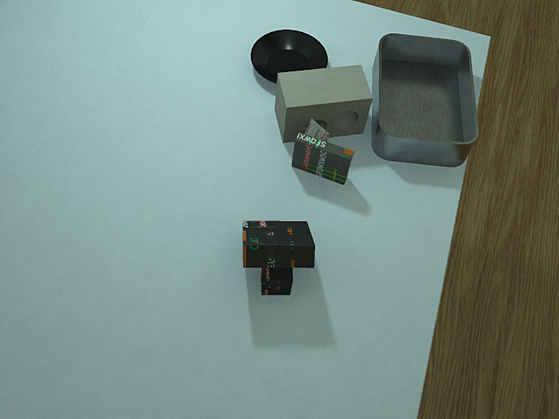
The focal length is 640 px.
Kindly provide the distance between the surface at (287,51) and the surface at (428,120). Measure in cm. 30 cm.
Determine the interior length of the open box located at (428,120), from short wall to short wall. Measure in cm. 24 cm.
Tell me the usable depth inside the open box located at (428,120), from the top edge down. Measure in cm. 6 cm.
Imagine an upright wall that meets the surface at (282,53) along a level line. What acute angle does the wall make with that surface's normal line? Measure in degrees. 1 degree.
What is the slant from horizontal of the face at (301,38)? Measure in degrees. 37 degrees.
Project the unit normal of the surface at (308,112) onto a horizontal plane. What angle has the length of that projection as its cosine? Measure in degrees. 0 degrees.
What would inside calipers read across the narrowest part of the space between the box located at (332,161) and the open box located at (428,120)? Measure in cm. 7 cm.
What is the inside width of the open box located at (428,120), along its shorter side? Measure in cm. 16 cm.
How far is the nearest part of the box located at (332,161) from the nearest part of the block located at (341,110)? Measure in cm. 3 cm.
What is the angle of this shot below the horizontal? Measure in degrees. 58 degrees.
